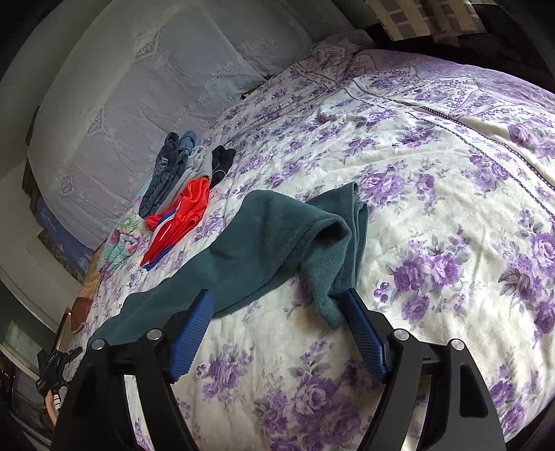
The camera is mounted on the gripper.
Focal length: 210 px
Operator: Give the 3D distance separating pixel column 138, row 94 and the pillow at pixel column 139, row 87. [mm] Answer in JSON.
Robot: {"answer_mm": 36}
Operator: Distance of pixel column 370, row 158 from the lens? [mm] Answer in JSON.
Robot: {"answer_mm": 200}
Operator: is the pillow at pixel column 139, row 87 behind pixel column 349, row 298 depth-wise
Answer in JSON.
Robot: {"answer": true}
Operator: Looking at this photo, what's the depth of pixel column 145, row 228? [mm] Answer in JSON.
Robot: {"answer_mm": 639}
Operator: Can you measure pixel column 370, row 158 to pixel column 391, row 189? [mm] Answer in JSON.
Robot: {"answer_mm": 64}
Operator: In this image, is pixel column 349, row 111 over 200 millimetres away from the camera? Answer in JSON.
Robot: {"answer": true}
Operator: Compute the depth of pixel column 138, row 94 in camera coordinates. [mm] Answer in JSON.
Robot: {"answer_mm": 620}
Operator: For this image, determine the depth of pixel column 406, row 326. [mm] Answer in JSON.
Robot: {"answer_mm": 87}
